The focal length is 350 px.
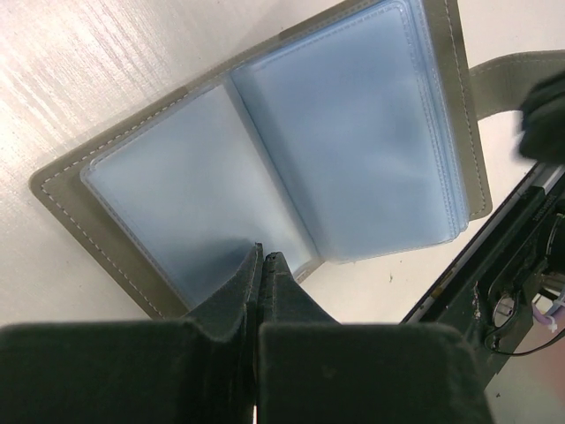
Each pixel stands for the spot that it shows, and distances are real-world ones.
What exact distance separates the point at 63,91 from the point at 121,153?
0.025 metres

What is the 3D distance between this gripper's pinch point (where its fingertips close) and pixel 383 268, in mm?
86

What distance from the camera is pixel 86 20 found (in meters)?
0.106

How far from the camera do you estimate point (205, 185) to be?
0.418ft

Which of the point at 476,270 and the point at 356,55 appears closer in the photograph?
the point at 356,55

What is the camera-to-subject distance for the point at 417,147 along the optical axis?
12.3cm

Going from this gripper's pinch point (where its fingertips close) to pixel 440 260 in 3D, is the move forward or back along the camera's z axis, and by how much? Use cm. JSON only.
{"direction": "forward", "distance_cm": 8.4}

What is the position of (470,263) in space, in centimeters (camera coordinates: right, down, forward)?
(14.6, 3.7, 26.9)

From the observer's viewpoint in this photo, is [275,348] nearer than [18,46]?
Yes

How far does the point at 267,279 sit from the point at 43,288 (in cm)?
7.6

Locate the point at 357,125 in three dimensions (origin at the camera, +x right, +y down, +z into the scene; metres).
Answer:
(0.026, -0.032, 0.122)

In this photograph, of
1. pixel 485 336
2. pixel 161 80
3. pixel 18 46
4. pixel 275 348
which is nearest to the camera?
pixel 275 348

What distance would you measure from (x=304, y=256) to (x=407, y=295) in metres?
0.098

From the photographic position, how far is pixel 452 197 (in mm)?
133

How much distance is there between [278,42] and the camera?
13.6 cm

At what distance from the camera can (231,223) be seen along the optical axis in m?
0.138

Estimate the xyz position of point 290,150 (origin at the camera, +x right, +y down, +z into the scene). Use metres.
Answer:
(0.002, -0.025, 0.133)

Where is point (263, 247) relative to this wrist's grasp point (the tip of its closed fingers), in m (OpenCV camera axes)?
(-0.003, -0.005, 0.000)

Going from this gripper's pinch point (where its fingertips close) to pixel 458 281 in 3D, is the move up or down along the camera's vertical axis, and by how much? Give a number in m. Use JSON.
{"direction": "down", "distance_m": 0.031}

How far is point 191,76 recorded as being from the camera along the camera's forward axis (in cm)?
12.5

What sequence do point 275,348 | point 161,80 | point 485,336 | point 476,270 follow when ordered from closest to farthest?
point 275,348 → point 161,80 → point 476,270 → point 485,336

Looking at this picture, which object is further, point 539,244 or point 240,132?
point 539,244

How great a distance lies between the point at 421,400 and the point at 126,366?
26 mm

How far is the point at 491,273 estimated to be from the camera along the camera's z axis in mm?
271

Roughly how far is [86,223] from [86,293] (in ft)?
0.087

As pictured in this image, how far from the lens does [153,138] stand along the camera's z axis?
0.375ft

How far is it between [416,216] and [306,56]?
0.241 feet
